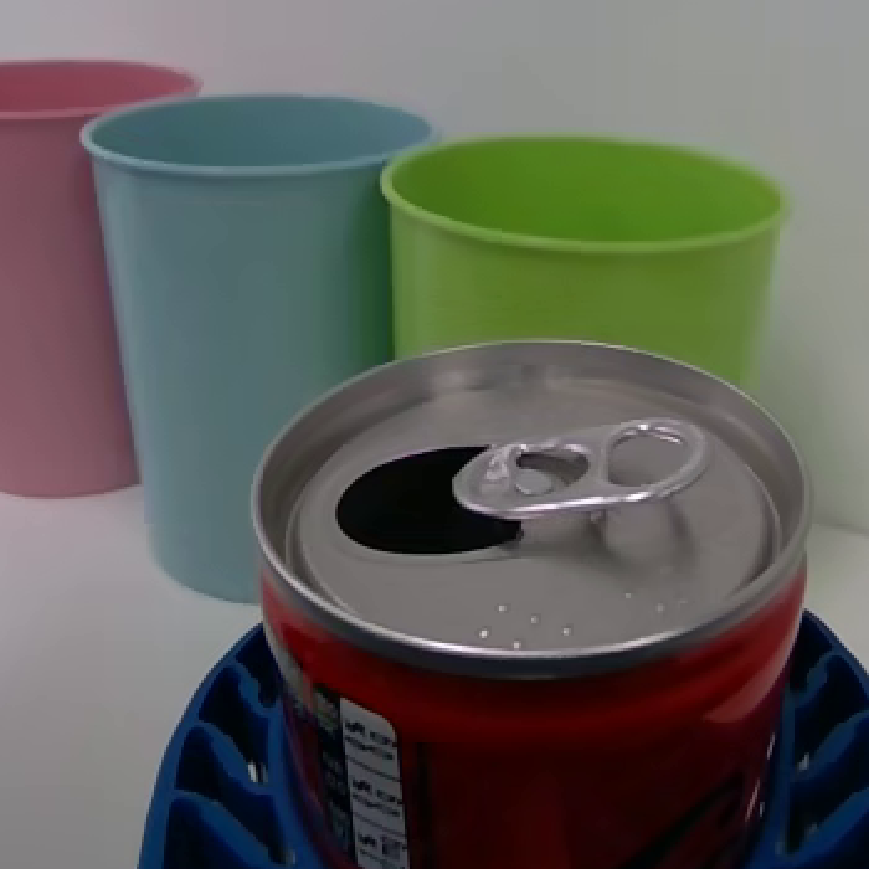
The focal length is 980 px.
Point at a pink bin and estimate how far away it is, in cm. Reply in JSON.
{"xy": [33, 376], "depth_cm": 52.1}
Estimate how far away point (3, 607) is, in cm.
46.8
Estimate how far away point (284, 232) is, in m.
0.407
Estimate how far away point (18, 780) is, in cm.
37.7
